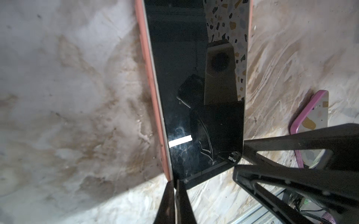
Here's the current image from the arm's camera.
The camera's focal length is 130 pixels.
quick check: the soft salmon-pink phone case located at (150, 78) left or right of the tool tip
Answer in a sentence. Compared with the jaws, the soft salmon-pink phone case located at (150, 78) is off to the left.
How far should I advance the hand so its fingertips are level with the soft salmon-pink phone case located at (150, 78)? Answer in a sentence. In the gripper's forward direction, the gap from the tips to the soft salmon-pink phone case located at (150, 78) measures 0.7 in.
